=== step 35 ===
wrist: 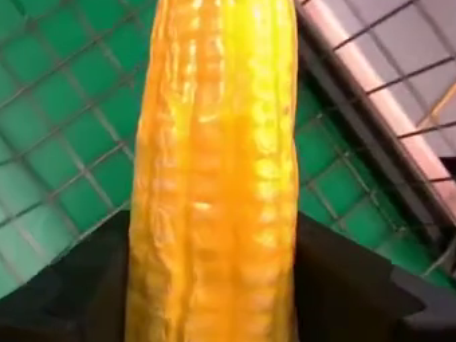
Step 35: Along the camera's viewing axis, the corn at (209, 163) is 8.2 centimeters out.
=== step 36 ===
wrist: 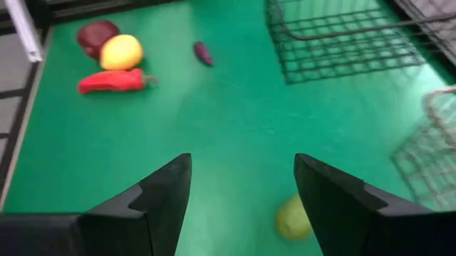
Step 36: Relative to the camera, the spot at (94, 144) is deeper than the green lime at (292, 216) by 11.1 centimeters.
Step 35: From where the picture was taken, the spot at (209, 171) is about 8.2 centimeters away.
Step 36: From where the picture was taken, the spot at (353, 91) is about 37.5 centimeters away.
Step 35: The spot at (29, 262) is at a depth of 23.2 centimeters.
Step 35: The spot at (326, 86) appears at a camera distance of 25.8 centimeters.
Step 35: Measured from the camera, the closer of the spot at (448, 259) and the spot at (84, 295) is the spot at (84, 295).
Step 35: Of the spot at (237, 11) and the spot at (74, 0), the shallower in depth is the spot at (237, 11).
